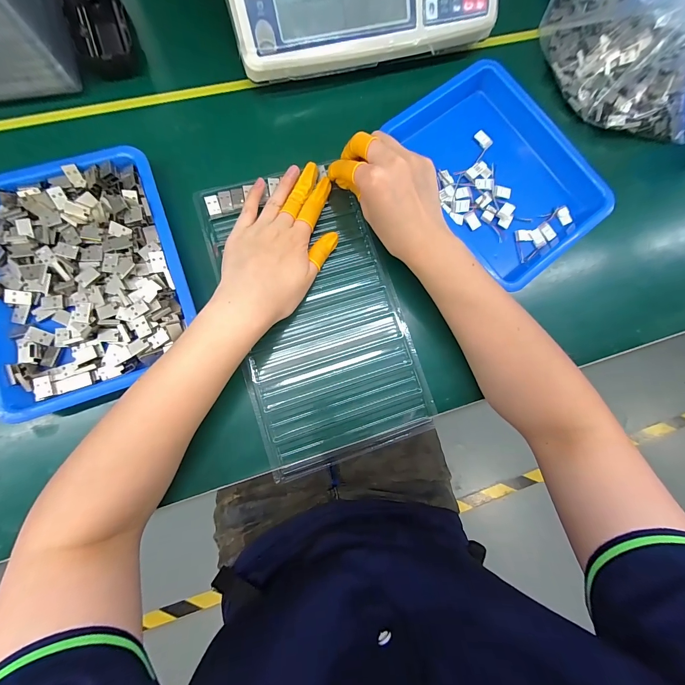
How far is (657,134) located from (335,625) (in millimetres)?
608

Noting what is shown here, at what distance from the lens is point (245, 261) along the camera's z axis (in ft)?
0.832

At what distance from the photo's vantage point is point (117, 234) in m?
0.277

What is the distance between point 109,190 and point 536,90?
0.486 metres

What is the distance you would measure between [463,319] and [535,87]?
0.327 meters

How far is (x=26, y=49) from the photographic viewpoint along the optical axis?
27.7 cm

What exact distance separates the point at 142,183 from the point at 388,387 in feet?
0.985

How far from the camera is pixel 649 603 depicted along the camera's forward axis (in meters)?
0.170

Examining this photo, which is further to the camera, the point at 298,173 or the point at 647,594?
the point at 298,173

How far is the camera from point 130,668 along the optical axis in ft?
0.583

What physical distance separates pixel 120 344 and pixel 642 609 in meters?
0.407

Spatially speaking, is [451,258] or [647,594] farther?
[451,258]

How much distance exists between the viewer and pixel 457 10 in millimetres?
318

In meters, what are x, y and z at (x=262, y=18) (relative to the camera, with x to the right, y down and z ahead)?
(-0.074, -0.302, 0.285)

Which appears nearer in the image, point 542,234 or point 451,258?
point 451,258

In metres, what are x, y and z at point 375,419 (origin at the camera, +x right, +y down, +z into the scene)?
(0.032, 0.076, 0.303)

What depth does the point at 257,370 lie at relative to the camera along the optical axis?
289 mm

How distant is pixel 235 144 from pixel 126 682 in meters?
0.444

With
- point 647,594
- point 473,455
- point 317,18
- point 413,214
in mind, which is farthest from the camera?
point 473,455

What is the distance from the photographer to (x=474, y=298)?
0.269 m

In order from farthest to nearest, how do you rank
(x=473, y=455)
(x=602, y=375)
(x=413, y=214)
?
1. (x=602, y=375)
2. (x=473, y=455)
3. (x=413, y=214)

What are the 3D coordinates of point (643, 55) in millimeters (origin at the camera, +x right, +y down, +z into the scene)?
(307, -292, 312)

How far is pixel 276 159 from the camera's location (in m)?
0.356
